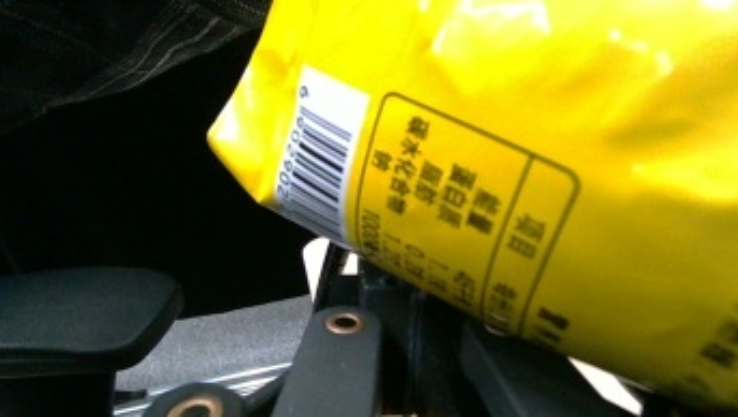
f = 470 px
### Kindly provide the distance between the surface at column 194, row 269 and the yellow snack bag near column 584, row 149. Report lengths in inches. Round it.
They're about 42 in apart.

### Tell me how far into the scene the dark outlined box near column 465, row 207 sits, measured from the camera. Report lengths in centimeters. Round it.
The depth is 6 cm.

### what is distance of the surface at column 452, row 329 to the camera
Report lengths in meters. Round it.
It's roughly 0.08 m from the lens.

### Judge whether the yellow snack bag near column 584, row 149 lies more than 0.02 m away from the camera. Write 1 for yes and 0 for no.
1

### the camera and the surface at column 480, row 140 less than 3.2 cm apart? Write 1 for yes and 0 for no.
0

